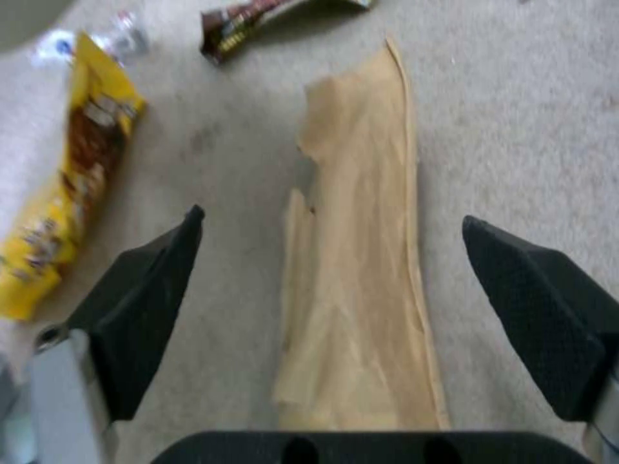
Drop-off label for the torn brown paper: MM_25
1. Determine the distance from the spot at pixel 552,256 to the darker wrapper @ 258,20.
0.287 m
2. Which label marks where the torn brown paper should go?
MM_25
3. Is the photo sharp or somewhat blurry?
Somewhat blurry
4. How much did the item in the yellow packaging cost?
Can't tell from the photo
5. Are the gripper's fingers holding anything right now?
No, there is nothing held between the fingers.
